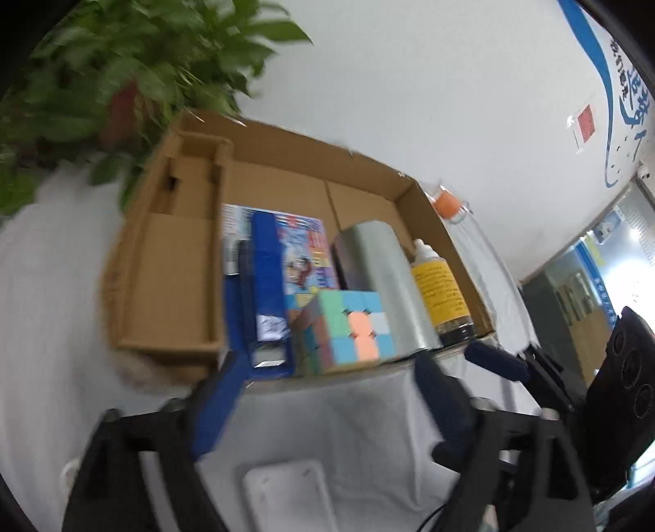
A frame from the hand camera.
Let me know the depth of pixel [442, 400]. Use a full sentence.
Along the camera's viewing axis, pixel [442, 400] is 7.1 centimetres out.
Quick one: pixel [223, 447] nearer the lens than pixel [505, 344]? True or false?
true
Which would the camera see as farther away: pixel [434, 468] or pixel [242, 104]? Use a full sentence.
Of pixel [434, 468] and pixel [242, 104], the more distant from the viewpoint is pixel [242, 104].
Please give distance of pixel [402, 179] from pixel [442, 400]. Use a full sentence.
The real-world distance between pixel [402, 179] and pixel [442, 400] is approximately 33.6 centimetres.
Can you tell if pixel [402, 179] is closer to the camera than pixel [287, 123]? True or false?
true
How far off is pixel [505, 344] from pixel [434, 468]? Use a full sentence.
The direct distance between pixel [434, 468] and pixel [505, 344] works out to 33.6 centimetres.
